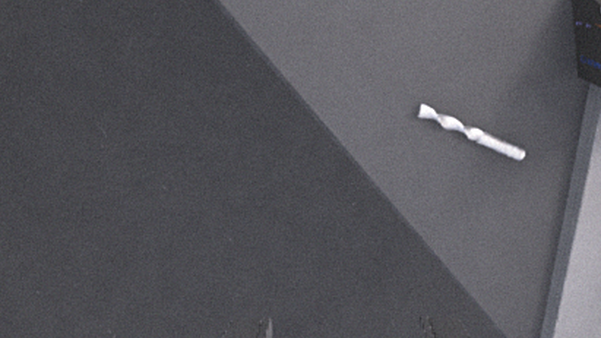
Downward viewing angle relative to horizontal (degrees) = 62
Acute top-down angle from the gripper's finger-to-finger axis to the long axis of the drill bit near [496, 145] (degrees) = 28
